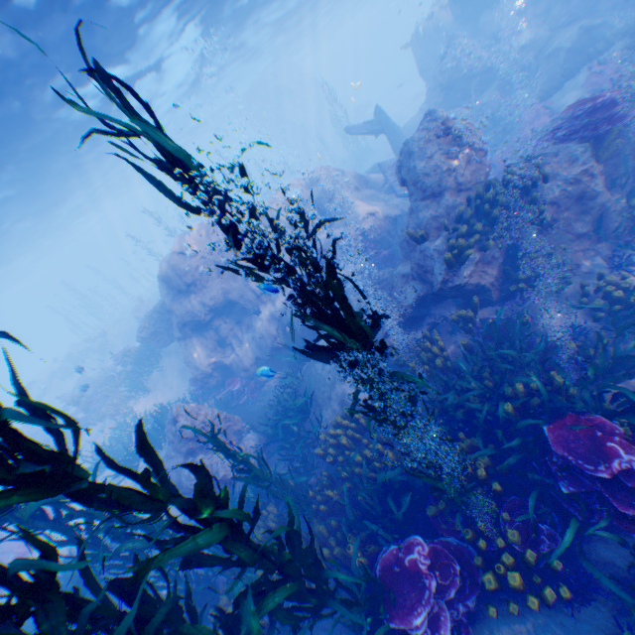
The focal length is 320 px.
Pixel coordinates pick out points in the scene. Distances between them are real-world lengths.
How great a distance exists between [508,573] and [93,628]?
4655 millimetres

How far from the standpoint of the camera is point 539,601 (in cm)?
439

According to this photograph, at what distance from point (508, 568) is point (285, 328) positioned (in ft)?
32.4

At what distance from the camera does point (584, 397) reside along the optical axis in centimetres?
504

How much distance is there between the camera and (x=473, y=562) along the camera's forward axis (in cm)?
467

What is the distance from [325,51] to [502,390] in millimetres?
85175

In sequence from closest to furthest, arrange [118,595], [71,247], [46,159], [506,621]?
[118,595], [506,621], [46,159], [71,247]

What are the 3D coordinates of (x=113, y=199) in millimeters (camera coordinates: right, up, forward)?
(-31507, 18168, 49062)

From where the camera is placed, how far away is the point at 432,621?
14.5ft

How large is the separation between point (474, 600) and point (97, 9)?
18.6m

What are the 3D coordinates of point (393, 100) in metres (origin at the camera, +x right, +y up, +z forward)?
(11.86, 33.88, 49.62)

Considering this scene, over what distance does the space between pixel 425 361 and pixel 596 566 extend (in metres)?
4.11

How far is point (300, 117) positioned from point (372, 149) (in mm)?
14628

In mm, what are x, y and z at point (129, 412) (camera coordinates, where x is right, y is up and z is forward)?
(-10160, -5120, 17156)

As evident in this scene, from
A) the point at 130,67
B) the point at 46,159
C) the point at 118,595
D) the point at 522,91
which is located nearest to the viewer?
the point at 118,595

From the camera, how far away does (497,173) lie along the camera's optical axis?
1360 cm

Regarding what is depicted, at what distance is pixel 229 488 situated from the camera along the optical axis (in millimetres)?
9398

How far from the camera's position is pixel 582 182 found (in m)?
6.93

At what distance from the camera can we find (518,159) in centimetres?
1213

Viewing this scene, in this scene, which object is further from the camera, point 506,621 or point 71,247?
point 71,247

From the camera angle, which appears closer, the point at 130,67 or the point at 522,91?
the point at 130,67

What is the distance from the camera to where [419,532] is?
5.62 metres

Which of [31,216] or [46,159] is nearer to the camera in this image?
[46,159]
